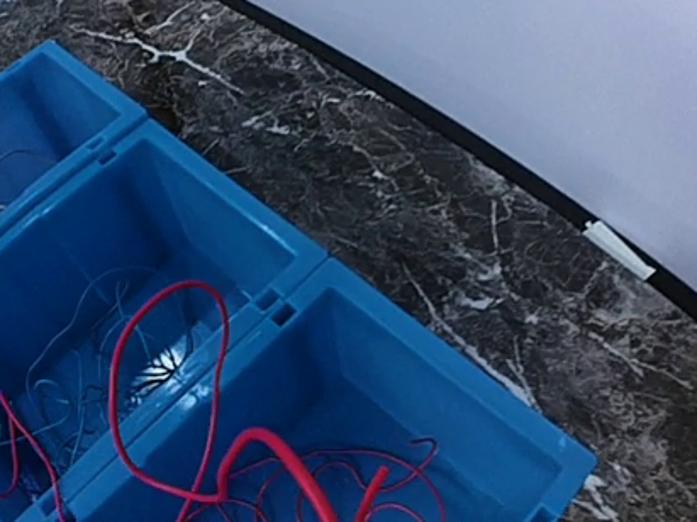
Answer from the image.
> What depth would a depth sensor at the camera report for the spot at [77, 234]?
32.4cm
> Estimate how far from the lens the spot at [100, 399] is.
35.1cm
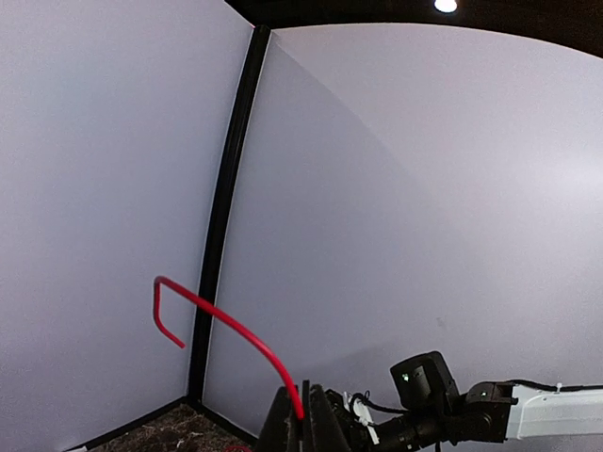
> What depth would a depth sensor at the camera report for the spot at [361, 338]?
58.0cm
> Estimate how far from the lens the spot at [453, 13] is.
175.2cm
